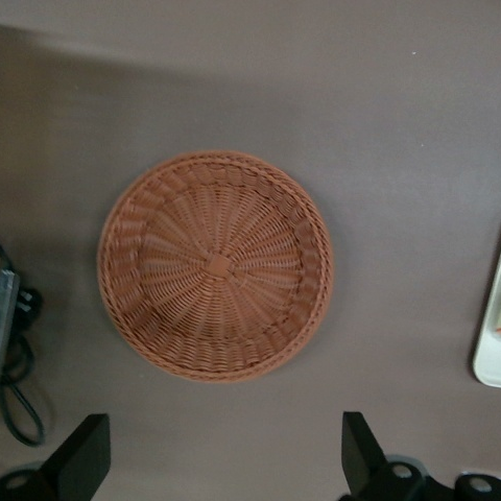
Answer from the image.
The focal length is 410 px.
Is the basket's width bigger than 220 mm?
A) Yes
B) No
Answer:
A
